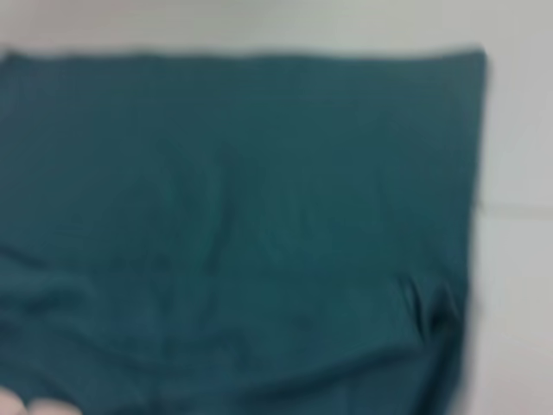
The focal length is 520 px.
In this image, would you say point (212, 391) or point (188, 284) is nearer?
point (212, 391)

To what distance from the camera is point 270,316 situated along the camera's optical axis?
0.313 m

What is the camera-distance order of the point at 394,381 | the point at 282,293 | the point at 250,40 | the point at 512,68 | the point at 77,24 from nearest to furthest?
1. the point at 394,381
2. the point at 282,293
3. the point at 512,68
4. the point at 250,40
5. the point at 77,24

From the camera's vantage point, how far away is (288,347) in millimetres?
296

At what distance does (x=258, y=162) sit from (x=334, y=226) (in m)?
0.091

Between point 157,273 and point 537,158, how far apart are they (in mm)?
272

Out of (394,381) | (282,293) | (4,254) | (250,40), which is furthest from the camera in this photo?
(250,40)

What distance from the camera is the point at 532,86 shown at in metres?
0.423

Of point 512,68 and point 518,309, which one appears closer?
point 518,309

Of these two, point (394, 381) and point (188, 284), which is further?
point (188, 284)

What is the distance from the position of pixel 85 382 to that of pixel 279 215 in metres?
0.159

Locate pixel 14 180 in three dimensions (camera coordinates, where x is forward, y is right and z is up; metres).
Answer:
(0.439, -0.222, 0.025)

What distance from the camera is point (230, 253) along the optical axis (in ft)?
1.148

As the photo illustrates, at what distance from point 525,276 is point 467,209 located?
0.058 m

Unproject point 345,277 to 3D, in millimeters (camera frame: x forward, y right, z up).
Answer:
(323, 39, -42)

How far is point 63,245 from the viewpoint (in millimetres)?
378

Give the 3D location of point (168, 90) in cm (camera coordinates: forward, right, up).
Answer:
(50.1, -10.9, 11.4)

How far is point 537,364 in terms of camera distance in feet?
0.893

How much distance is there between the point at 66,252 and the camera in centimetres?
37.3

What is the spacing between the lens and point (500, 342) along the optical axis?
0.926ft

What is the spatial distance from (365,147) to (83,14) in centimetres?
44.4

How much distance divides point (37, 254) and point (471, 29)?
41.9 cm

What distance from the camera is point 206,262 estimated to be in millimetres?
348
